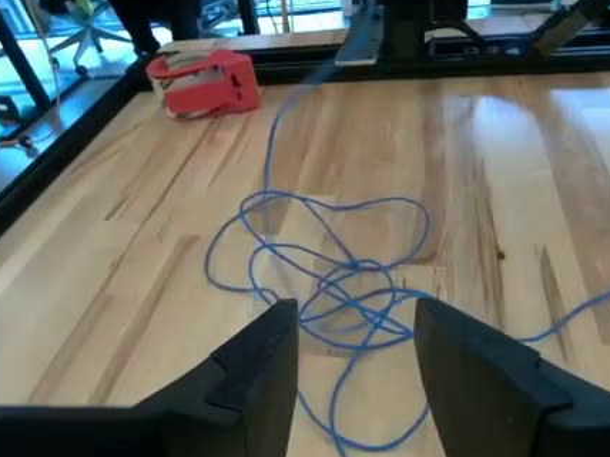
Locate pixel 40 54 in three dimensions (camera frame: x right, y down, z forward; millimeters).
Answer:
(-1803, -1183, 3151)

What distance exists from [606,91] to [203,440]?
56.2 centimetres

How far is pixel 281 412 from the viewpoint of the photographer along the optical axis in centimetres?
8.1

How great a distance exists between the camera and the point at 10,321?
35.0cm

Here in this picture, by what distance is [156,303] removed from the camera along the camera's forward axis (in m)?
0.341

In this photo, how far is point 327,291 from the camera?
0.328 meters

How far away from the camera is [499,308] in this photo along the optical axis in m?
0.297

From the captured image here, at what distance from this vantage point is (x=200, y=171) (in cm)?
46.9

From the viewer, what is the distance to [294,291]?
13.07 inches

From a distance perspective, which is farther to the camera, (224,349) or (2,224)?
(2,224)

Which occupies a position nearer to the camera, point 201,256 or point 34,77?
point 201,256

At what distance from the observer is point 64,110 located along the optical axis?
2776 millimetres

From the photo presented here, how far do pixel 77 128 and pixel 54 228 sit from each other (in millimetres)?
169

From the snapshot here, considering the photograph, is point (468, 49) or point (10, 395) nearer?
point (10, 395)

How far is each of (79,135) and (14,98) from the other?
2.838m

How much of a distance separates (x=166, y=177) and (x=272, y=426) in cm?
42.8

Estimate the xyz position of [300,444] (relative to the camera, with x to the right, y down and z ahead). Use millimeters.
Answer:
(-3, 119, 249)
